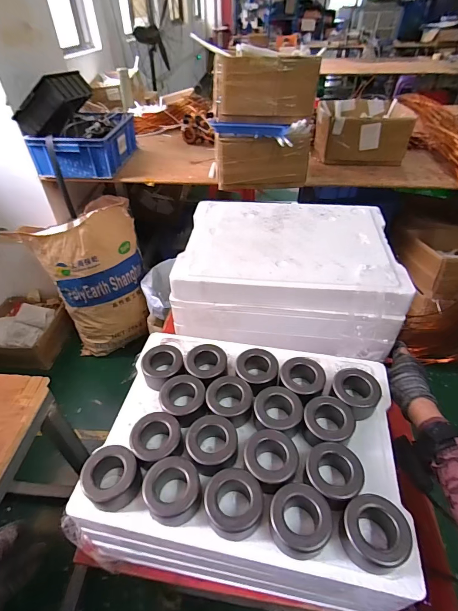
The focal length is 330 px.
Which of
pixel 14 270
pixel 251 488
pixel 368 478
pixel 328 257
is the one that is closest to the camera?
pixel 251 488

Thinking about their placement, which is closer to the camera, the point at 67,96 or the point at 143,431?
the point at 143,431

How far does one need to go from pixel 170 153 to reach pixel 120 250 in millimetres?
480

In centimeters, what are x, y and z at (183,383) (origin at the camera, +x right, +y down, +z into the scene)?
(-6.2, 10.6, 45.2)

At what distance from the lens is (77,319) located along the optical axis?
57.39 inches

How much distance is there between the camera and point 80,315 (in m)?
1.438

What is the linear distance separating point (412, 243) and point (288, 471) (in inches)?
53.57

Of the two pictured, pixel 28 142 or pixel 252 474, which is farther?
pixel 28 142

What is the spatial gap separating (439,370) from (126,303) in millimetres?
1398

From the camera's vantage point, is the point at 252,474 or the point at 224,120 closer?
the point at 252,474

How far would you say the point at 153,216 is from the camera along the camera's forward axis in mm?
2030

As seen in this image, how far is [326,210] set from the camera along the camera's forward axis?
2.265 feet

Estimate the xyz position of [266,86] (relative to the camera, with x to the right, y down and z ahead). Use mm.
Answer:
(111, -652, 999)

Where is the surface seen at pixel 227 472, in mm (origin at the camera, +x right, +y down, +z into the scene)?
(-2, 183, 365)

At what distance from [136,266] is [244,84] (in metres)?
0.793

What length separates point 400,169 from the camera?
1312 mm

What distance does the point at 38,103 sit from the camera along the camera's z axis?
1.095 meters

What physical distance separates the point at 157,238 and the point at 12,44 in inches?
44.42

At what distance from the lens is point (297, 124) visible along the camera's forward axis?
104.2 centimetres

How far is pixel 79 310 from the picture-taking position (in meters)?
1.425

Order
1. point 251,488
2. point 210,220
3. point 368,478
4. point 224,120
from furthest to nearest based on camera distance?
point 224,120 > point 210,220 > point 368,478 > point 251,488

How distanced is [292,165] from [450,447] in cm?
93.2

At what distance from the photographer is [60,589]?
89.4 cm
